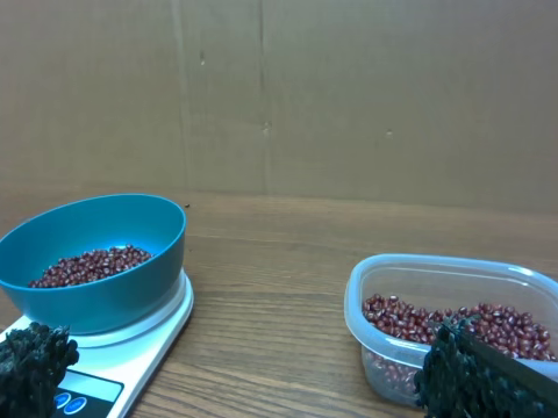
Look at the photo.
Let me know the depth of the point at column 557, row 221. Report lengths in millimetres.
about 553 mm

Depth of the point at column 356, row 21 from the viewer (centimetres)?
about 53.0 cm

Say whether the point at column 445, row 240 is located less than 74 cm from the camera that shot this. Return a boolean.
true

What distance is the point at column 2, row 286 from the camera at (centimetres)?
about 26.3 cm

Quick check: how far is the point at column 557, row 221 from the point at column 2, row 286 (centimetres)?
about 66.0 cm

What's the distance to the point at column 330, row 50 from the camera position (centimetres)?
about 55.1 cm

